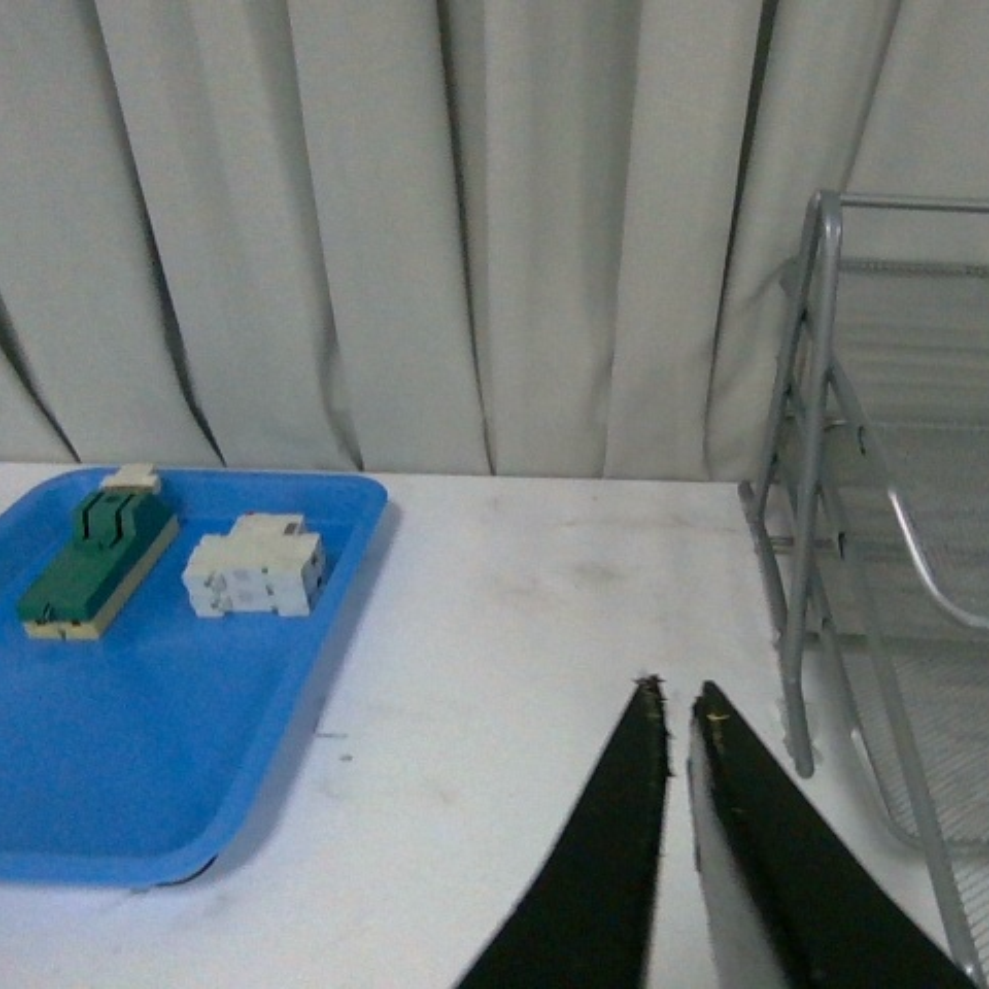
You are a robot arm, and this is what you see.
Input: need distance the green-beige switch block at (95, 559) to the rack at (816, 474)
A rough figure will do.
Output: ~45 cm
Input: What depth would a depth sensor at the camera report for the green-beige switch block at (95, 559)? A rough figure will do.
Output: It's 53 cm away.
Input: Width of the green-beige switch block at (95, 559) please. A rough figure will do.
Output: That'd be about 5 cm.
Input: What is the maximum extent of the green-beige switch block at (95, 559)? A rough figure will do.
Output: Around 13 cm long.
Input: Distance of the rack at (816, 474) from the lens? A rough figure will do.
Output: Around 44 cm.
